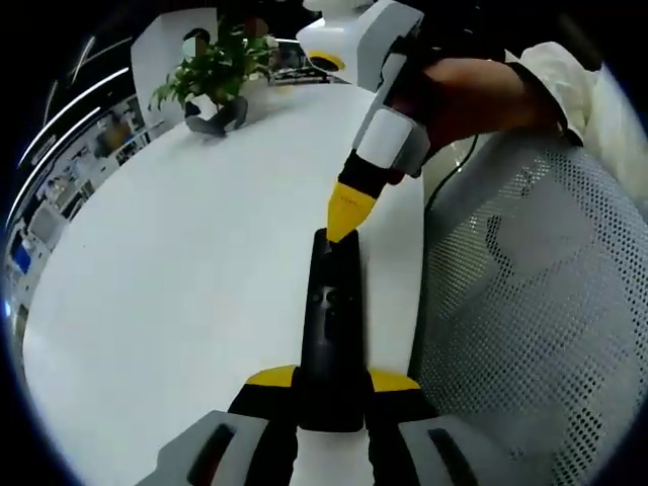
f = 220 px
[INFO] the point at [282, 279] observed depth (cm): 16.2
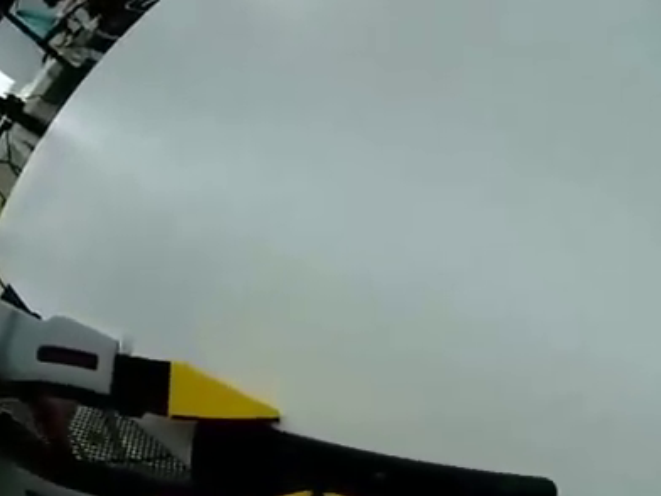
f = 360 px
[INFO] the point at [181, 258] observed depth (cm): 20.2
